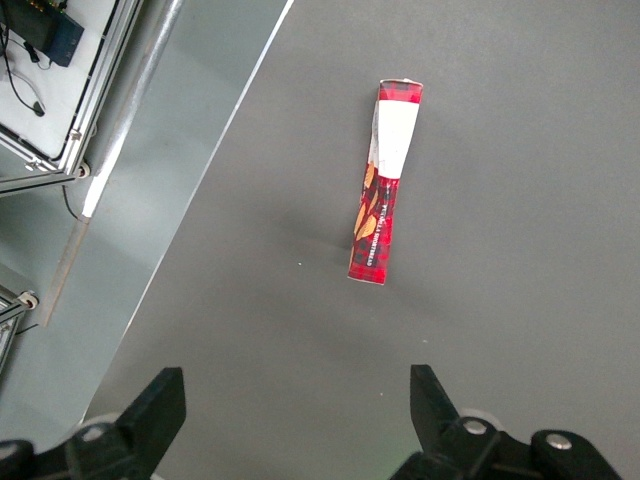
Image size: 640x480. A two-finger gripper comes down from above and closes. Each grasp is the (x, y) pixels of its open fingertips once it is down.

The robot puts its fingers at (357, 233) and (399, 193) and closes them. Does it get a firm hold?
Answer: No

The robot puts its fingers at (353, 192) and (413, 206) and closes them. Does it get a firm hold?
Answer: Yes

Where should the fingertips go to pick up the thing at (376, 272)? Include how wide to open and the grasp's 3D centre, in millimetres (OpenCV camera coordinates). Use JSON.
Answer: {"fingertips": [[364, 182], [406, 189]], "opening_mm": 46, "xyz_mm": [68, -64, 422]}

